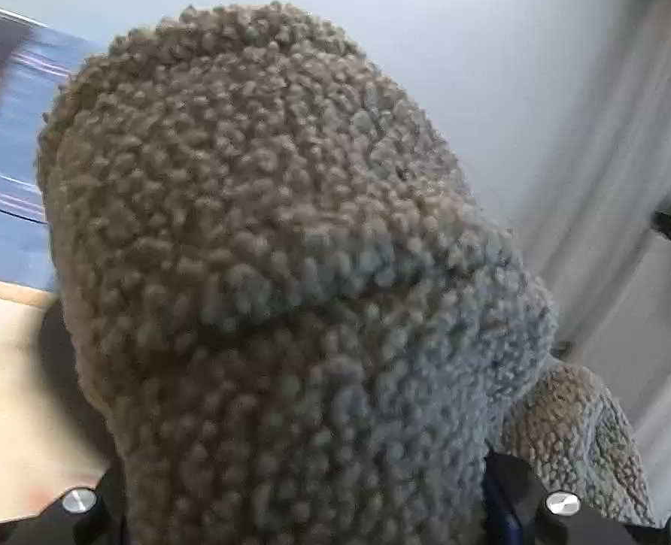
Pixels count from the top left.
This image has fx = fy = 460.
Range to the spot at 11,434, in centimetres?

32.3 centimetres

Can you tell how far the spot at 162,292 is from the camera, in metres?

0.066 metres

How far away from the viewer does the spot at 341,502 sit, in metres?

0.065 metres

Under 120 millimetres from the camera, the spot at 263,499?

yes

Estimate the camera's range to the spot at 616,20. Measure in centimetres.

154.8 centimetres

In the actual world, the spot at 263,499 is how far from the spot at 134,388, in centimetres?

2.8 centimetres

